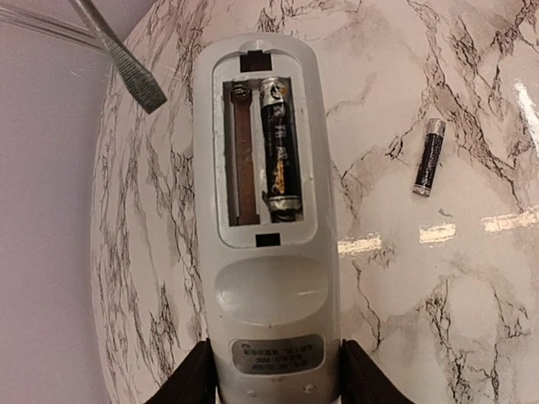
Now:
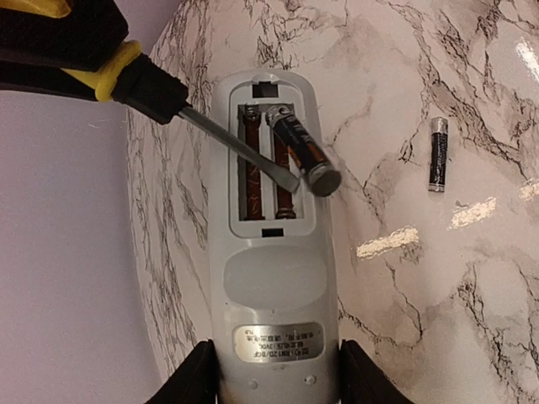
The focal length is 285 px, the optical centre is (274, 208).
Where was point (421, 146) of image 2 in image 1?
[412, 144]
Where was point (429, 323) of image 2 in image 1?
[389, 333]
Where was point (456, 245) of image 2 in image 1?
[432, 255]
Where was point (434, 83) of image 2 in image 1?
[438, 85]
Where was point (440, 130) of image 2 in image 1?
[436, 131]
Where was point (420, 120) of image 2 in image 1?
[416, 119]
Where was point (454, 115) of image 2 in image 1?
[453, 121]
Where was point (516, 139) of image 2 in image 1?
[513, 157]
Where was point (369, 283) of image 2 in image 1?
hidden
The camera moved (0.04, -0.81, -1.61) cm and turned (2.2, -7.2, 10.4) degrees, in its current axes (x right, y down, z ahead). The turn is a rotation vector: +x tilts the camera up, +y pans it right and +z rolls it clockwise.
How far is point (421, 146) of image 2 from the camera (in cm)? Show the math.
Match in image 1: (412, 144)
Lens distortion: too large to triangulate
Estimated depth: about 15.2 cm
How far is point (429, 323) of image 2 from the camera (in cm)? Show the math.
Match in image 1: (389, 333)
Lens distortion: too large to triangulate
Estimated depth: about 14.5 cm
